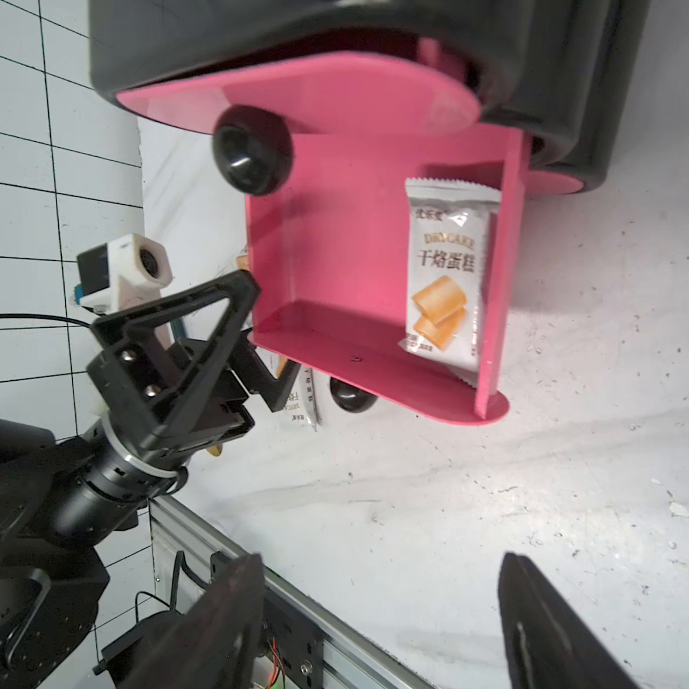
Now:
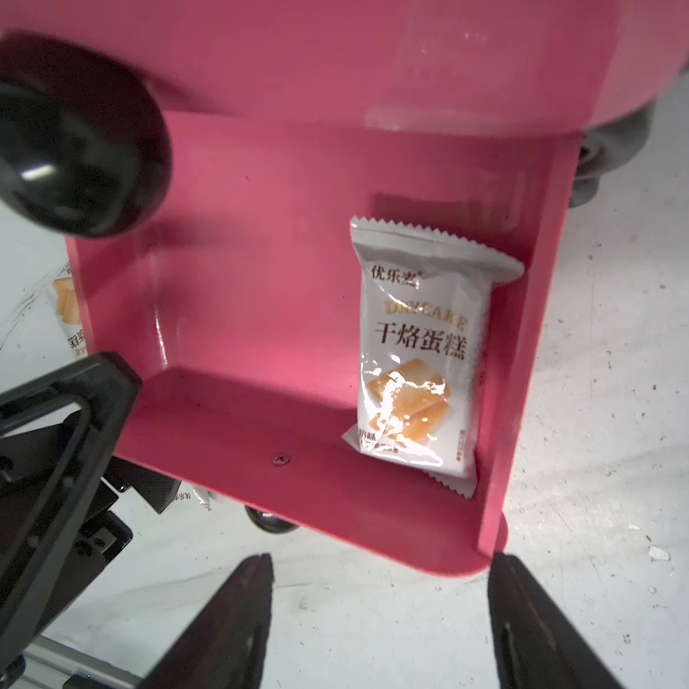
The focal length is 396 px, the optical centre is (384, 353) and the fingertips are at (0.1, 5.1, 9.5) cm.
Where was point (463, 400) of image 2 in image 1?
[475, 305]
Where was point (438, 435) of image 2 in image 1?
[459, 334]
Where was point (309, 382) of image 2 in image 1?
[380, 307]
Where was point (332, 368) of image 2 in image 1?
[394, 296]
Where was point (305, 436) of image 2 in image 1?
[375, 350]
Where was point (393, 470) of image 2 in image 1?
[428, 367]
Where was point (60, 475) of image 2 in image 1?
[214, 335]
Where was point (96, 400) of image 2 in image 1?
[236, 296]
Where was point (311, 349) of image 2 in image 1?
[382, 284]
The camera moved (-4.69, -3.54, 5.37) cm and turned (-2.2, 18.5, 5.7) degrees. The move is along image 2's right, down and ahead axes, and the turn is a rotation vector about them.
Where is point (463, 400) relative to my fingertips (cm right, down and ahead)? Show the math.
Match in image 1: (475, 305)
Lens distortion: small
Corrected for the turn = (475, 305) rotated by (2.2, -18.5, -5.7) degrees = (340, 288)
Shift in x = 340 - 463 = -123 px
Pixels from centre = 340 - 384 = -44 px
Depth = (focal length × move right - pixels from centre × move ahead) / shift = (396 × (-4.69) - (-44) × 5.37) / (-123) = (-1857.24 - (-236.28)) / (-123) = -1620.96 / (-123) = 13.2 cm
Right of the camera = (x - centre x) × depth / focal length = (463 - 384) × 13.2 / 396 = 2.6 cm
Down from the camera = (y - centre y) × depth / focal length = (400 - 353) × 13.2 / 396 = 1.6 cm
Offset = (right, down, depth) - fingertips = (2.6, 1.6, 13.2) - (0.1, 5.1, 9.5) = (2.5, -3.5, 3.7) cm
Would the fingertips close on that exact spot? no
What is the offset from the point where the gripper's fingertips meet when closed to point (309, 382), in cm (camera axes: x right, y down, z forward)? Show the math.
Match in image 1: (380, 307)
Lens distortion: small, but non-square pixels can throw off triangulation
Depth by eye ≈ 17.3 cm
Right of the camera = (x - centre x) × depth / focal length = (309 - 384) × 17.3 / 396 = -3.3 cm
Down from the camera = (y - centre y) × depth / focal length = (382 - 353) × 17.3 / 396 = 1.3 cm
Offset = (right, down, depth) - fingertips = (-3.3, 1.3, 17.3) - (0.1, 5.1, 9.5) = (-3.4, -3.8, 7.8) cm
Would the fingertips close on that exact spot? no
